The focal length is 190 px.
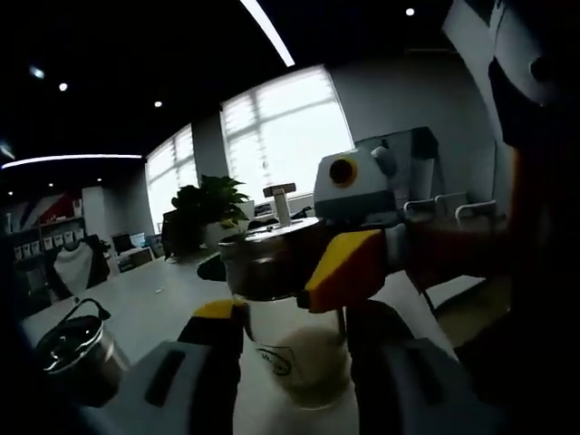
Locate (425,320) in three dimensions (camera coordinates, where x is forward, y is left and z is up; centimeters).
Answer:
(14.4, -13.5, -10.9)

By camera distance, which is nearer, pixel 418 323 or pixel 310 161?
pixel 418 323

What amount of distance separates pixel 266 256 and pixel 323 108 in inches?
100.70

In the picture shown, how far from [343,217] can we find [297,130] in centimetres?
241.2

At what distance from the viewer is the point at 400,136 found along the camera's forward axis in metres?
1.70

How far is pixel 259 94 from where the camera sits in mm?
2351

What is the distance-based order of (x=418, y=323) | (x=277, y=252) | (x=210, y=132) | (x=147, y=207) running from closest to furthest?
(x=277, y=252) → (x=418, y=323) → (x=210, y=132) → (x=147, y=207)

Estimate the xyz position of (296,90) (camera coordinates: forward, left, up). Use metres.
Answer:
(2.214, 0.000, 1.734)

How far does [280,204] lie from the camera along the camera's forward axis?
1102mm

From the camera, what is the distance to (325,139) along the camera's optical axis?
224.2cm

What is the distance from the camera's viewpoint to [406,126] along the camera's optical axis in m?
1.79

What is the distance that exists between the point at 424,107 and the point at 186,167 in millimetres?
3714

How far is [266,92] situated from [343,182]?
2813 mm

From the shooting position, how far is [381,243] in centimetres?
7.9

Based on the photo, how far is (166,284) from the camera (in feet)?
1.48

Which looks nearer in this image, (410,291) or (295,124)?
(410,291)

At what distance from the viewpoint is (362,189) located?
0.523 ft

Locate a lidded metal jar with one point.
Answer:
(78, 349)

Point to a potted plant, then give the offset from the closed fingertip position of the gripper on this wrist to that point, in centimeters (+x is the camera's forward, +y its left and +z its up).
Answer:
(210, 207), offset (69.6, 39.6, 9.4)
